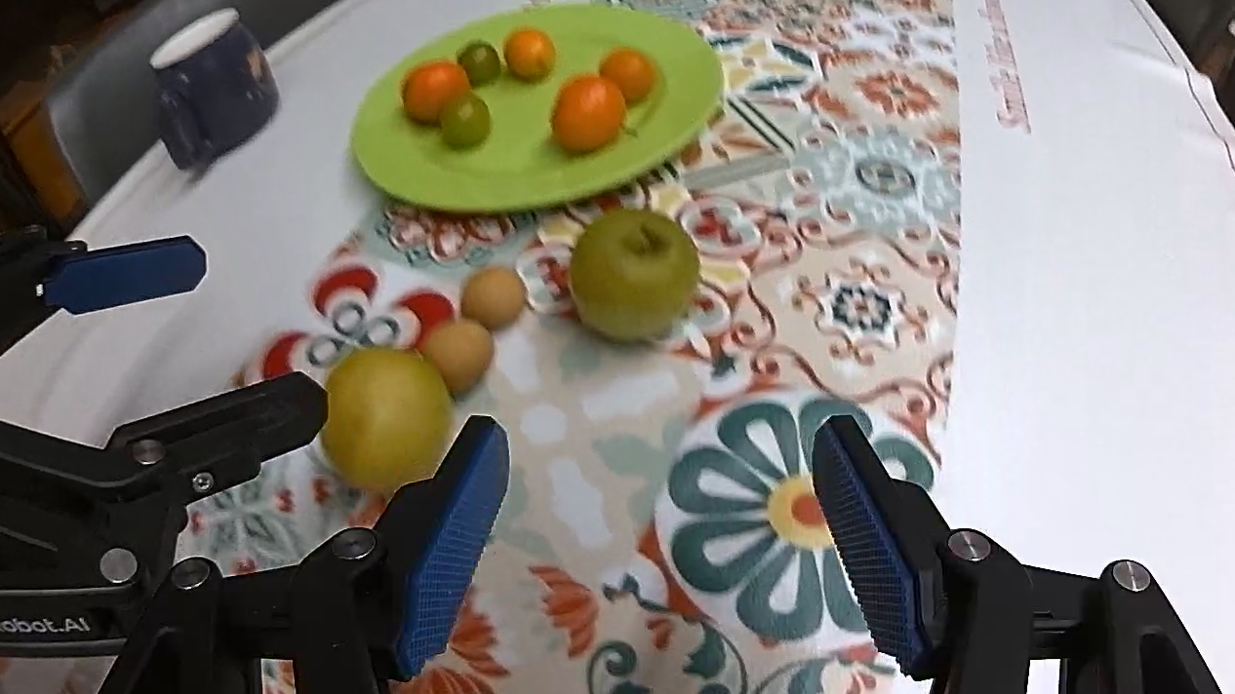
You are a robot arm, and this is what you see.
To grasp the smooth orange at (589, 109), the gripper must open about four centimetres.
